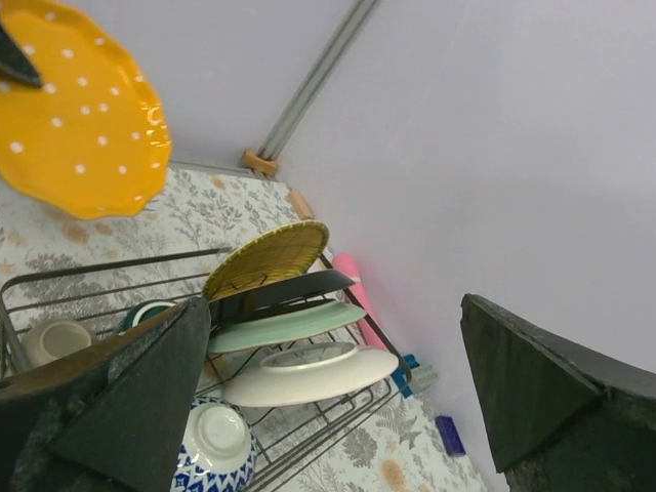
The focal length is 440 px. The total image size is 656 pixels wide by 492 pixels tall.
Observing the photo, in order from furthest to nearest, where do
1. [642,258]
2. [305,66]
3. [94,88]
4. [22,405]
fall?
[305,66]
[642,258]
[94,88]
[22,405]

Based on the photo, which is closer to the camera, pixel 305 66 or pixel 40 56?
pixel 40 56

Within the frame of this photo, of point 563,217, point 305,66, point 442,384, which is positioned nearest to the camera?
point 563,217

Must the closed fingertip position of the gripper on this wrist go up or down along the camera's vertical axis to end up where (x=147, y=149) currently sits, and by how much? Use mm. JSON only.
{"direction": "up", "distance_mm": 118}

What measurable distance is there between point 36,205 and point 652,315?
31.26 inches

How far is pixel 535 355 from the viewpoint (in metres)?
0.09

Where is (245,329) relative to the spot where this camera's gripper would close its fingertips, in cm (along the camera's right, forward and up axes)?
(-8.3, 28.8, -6.2)

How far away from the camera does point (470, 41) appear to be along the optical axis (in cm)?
70.2

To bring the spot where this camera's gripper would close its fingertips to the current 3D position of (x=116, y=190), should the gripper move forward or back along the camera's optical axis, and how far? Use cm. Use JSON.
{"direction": "forward", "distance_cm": 26.3}

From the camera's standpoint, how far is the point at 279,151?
3.275 feet

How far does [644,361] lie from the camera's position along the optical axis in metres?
0.56

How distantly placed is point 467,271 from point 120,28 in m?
0.65

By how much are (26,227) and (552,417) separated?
60.4 cm

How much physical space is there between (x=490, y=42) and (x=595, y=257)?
360 millimetres

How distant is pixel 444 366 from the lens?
2.448 ft

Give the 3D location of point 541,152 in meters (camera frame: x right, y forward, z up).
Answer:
(0.310, 0.635, 0.136)

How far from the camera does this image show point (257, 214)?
839 mm

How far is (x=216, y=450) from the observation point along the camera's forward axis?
396mm

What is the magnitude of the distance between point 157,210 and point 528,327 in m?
0.66

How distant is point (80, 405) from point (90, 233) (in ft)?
1.88

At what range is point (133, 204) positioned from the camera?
41.2 centimetres

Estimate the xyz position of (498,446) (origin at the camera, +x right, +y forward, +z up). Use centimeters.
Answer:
(4.4, 11.3, -5.2)

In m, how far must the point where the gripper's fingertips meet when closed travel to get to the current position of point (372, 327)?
0.62

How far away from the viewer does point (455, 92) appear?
2.366ft

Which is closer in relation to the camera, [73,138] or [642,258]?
[73,138]

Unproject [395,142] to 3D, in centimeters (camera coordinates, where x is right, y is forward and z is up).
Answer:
(12.1, 80.0, 18.6)

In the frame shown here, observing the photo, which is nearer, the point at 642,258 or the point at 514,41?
the point at 642,258
